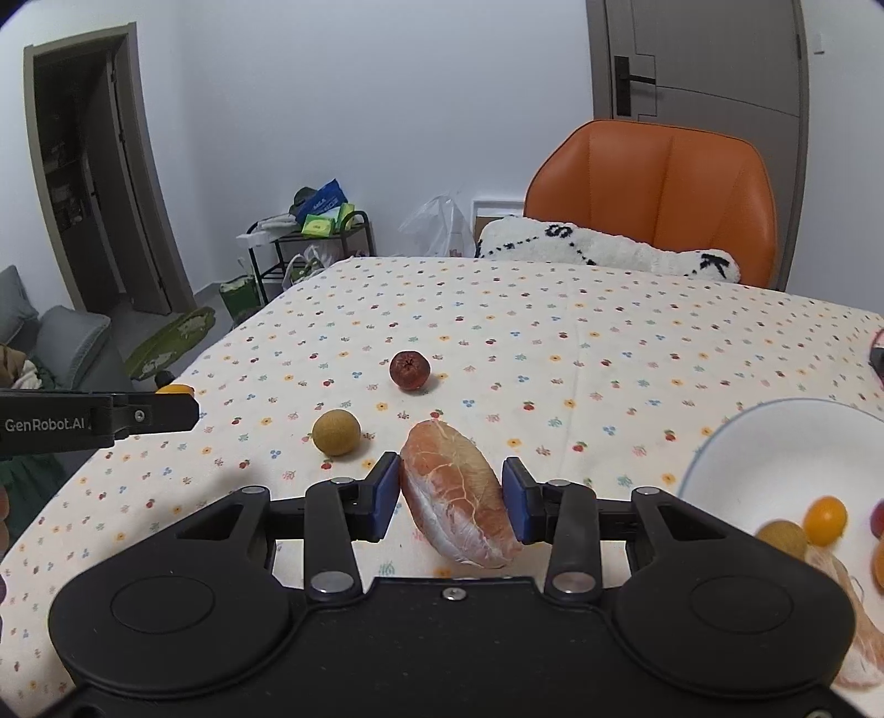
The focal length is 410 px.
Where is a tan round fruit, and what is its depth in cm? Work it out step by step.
Pixel: (335, 433)
Edge pixels: (326, 412), (347, 455)
Size in pixels = √((347 - 326)² + (455 - 412)²) = 48 px
Actual size ≈ 2.7 cm
Distance from the camera = focal length · actual size / size in pixels = 410 · 2.7 / 48 = 23.1 cm
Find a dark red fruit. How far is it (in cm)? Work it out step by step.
Pixel: (409, 370)
Edge pixels: (409, 350), (409, 392)
Size in pixels = 392 - 350 = 42 px
Actual size ≈ 2.7 cm
Distance from the camera = focal length · actual size / size in pixels = 410 · 2.7 / 42 = 26.4 cm
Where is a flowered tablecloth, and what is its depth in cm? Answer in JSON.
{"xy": [552, 331], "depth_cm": 32.0}
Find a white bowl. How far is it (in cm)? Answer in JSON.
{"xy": [774, 448], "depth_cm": 16.1}
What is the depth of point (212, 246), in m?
2.246
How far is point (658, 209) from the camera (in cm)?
65.0
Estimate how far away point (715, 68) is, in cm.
97.3
